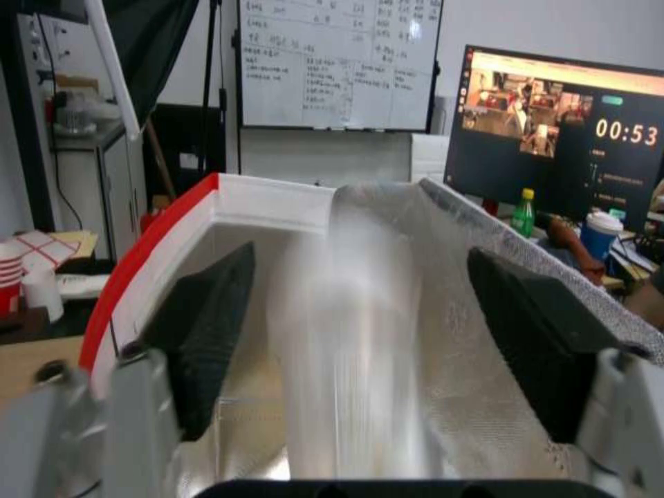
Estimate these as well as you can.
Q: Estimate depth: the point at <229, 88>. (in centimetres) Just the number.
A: 224.8
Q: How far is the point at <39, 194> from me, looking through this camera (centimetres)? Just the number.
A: 103.0
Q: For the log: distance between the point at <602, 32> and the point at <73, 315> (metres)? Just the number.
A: 3.991
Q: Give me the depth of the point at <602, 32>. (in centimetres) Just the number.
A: 291.1
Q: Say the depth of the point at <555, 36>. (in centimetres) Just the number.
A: 280.6
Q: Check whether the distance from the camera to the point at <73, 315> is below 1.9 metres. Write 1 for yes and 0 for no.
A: 1
